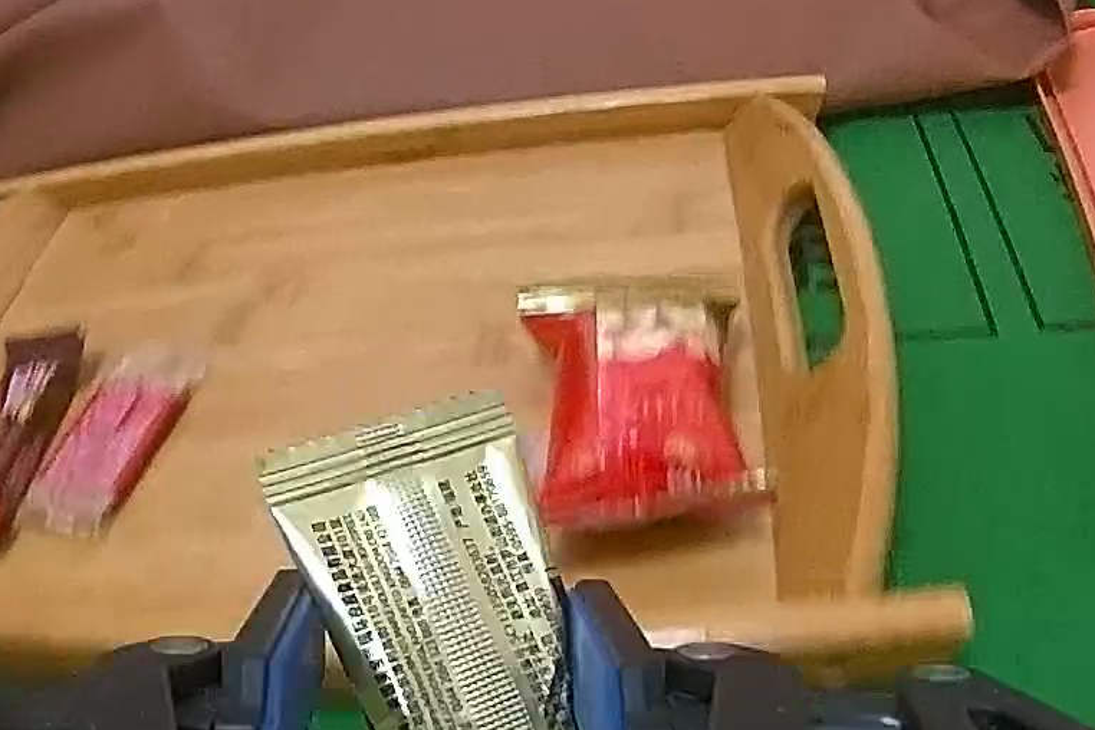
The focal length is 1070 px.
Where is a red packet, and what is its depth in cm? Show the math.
Location: (640, 403)
Opposite edges: (549, 412), (728, 395)
Size in the image = √((728 − 549)² + (412 − 395)²) = 180 px
True size ≈ 4.6 cm
Distance from the camera = focal length × true size ÷ size in the image = 1070 × 4.6 ÷ 180 = 27.3 cm
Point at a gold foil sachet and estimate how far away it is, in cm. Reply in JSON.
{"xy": [446, 604], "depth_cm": 13.8}
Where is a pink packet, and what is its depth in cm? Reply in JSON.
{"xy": [117, 450], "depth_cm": 33.1}
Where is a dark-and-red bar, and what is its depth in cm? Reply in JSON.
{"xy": [10, 436], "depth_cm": 33.8}
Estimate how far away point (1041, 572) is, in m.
0.243
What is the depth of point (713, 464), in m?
0.252
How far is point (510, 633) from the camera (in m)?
0.138
